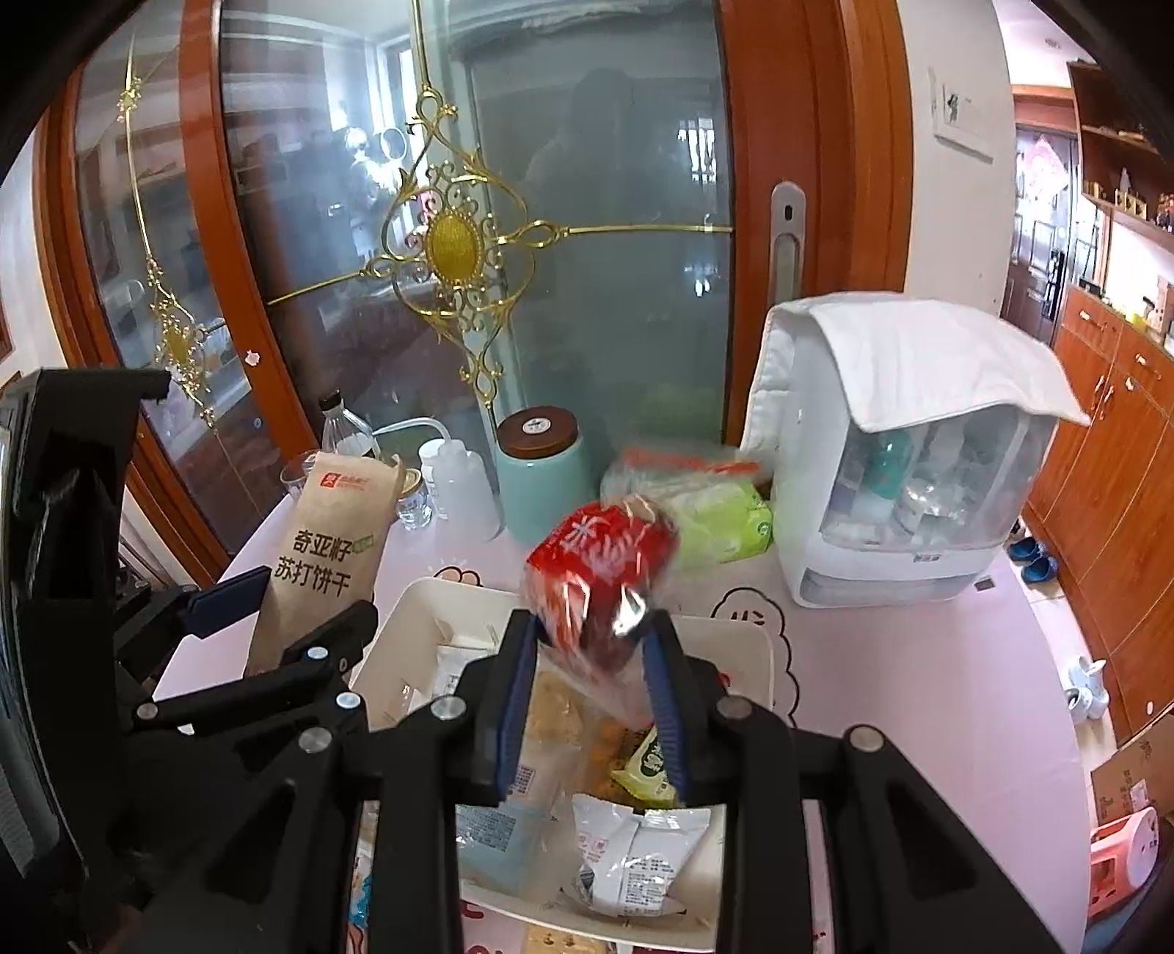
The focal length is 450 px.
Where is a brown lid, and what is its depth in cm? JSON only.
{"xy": [538, 433], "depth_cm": 46.7}
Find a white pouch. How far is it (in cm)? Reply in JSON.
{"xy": [635, 859], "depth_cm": 21.6}
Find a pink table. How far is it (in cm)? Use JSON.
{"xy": [918, 676], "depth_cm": 33.8}
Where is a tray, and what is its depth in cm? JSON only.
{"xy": [415, 610], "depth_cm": 39.0}
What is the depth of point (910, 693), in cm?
32.8
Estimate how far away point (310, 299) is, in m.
0.465
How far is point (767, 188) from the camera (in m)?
0.331
